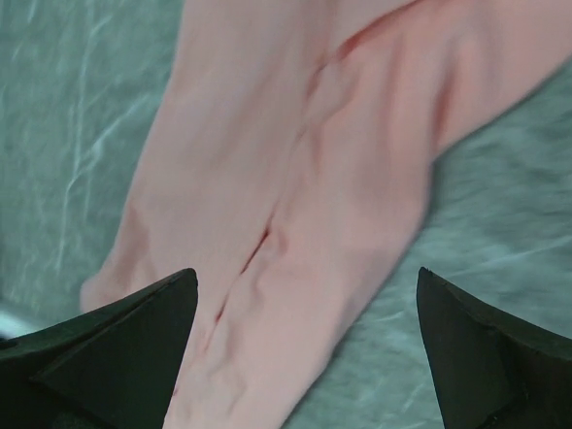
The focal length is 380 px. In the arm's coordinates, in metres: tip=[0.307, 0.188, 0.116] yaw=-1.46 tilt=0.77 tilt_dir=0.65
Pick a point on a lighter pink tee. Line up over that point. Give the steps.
Lighter pink tee: pixel (309, 114)
Where the gripper would land: (385, 226)
Error right in the image ≈ -0.052 m
Error up in the image ≈ 0.068 m
Image right, in the arm's axes = (cos(yaw), sin(yaw)) = (cos(-1.46), sin(-1.46)) = (0.111, -0.994)
Image up, in the arm's axes = (-sin(yaw), cos(yaw)) = (0.994, 0.111)
Move = error right × image right + error up × image up = -0.052 × (0.111, -0.994) + 0.068 × (0.994, 0.111) = (0.062, 0.059) m
Target = tip + move = (0.307, 0.188) + (0.062, 0.059) = (0.369, 0.247) m
Length of the move = √(0.062² + 0.059²) = 0.086 m
Lined up before the move (within 0.02 m)? 0.086 ≥ 0.02, so no
